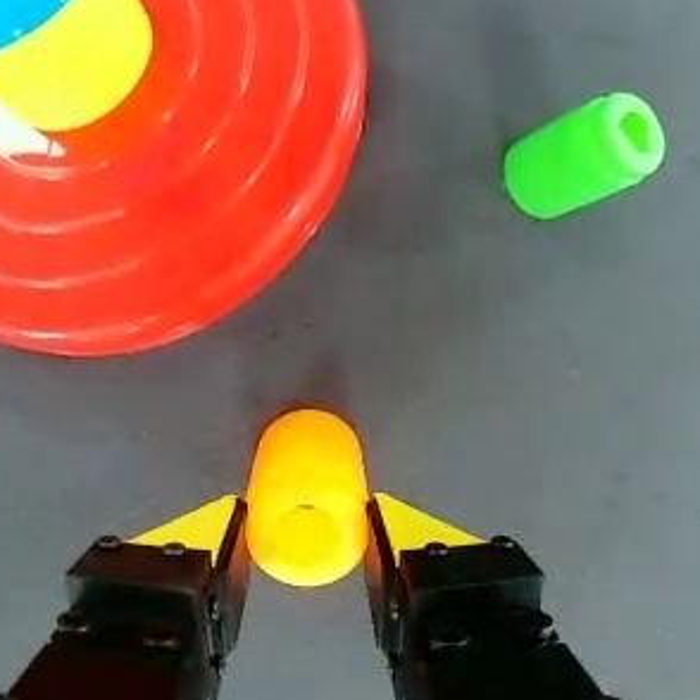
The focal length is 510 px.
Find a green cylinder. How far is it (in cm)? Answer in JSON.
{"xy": [603, 146], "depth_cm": 10.6}
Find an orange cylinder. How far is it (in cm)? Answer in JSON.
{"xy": [308, 489], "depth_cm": 9.9}
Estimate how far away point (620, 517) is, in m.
0.164
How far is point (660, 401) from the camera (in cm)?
16.4
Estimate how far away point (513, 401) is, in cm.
15.8
